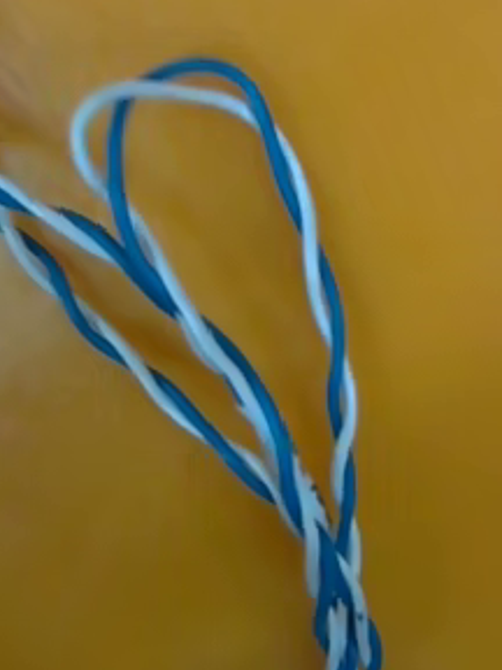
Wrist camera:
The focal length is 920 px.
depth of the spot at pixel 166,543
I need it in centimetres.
9.1 cm
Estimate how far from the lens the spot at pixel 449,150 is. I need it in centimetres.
7.4 cm
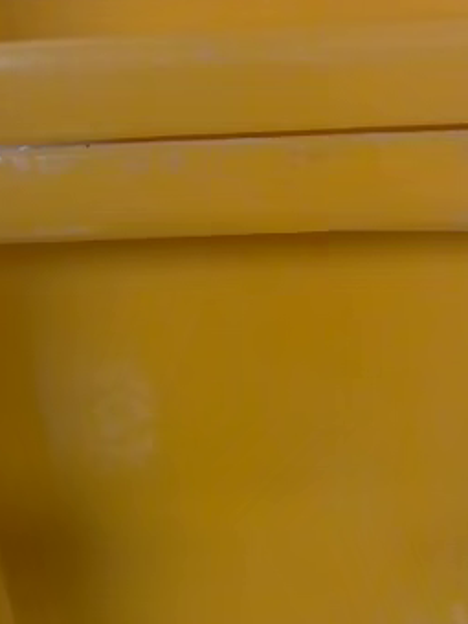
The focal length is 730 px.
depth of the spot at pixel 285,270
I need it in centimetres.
18.9 cm
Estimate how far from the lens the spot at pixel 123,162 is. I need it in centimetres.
12.2 cm
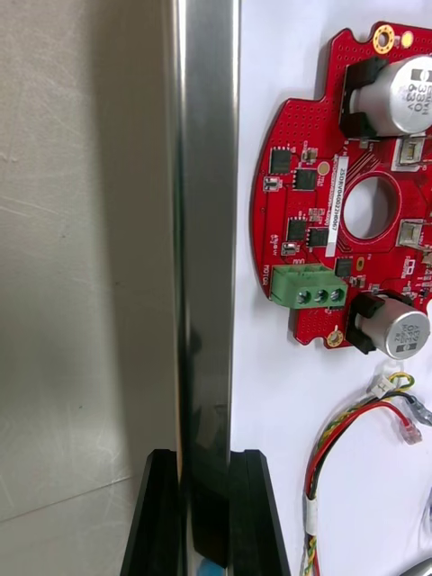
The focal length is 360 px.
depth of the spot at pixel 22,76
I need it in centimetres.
6.9 cm
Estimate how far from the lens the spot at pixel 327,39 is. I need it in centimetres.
9.1 cm
